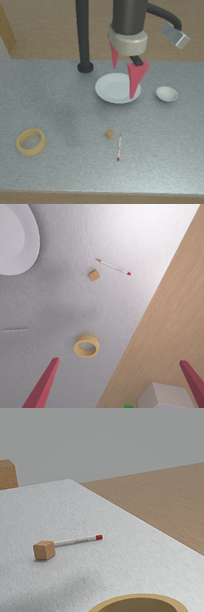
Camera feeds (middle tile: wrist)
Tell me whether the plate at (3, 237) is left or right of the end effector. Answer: Left
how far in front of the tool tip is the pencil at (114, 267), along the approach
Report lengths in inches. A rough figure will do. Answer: Roughly 12 inches
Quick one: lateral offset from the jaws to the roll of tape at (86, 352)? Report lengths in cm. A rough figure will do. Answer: Left 10 centimetres
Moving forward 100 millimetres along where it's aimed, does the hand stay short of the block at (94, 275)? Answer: Yes
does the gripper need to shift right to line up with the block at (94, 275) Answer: No
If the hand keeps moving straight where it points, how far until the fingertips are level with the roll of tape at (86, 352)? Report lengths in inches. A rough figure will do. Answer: Roughly 11 inches
